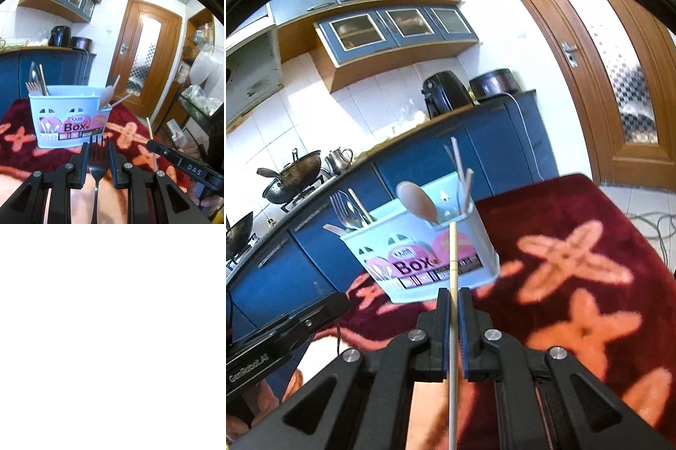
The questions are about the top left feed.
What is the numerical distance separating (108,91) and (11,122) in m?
0.338

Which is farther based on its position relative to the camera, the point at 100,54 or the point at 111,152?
the point at 100,54

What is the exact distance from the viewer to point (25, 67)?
45.8 centimetres

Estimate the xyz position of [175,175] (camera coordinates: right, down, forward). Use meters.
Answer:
(0.204, 0.188, 0.241)

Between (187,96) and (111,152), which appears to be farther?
(187,96)

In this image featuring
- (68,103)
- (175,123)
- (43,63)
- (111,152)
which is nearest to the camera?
(111,152)

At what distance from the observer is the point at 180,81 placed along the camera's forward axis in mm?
1156

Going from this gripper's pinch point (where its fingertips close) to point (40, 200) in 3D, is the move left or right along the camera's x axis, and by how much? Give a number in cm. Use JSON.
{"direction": "left", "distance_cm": 2.7}

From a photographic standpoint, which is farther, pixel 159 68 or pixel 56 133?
pixel 159 68

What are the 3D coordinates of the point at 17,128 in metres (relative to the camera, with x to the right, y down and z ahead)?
(-0.291, 0.050, 0.230)

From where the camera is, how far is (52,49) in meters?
0.612

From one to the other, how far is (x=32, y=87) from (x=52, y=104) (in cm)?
5.4

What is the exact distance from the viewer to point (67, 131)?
230 mm

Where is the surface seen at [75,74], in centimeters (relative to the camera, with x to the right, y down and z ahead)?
(-42.8, -46.5, 118.9)

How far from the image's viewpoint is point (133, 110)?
1.812 meters

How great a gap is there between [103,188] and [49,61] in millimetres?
879

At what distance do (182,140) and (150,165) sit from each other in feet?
0.892

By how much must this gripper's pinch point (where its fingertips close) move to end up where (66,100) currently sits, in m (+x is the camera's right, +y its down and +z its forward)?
(-0.073, -0.065, 0.064)

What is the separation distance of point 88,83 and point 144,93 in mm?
942

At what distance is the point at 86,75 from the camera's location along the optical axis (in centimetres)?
149.1

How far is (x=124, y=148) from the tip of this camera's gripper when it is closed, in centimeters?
19.4

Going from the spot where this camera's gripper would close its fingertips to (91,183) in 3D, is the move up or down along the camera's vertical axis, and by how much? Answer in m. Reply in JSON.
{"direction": "down", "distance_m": 0.103}

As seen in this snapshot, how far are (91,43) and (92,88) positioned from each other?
1399mm

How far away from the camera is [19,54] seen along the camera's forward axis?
36.8 centimetres

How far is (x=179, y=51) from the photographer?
3.883 feet

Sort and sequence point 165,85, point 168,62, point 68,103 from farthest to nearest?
point 165,85, point 168,62, point 68,103

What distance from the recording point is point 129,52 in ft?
4.674
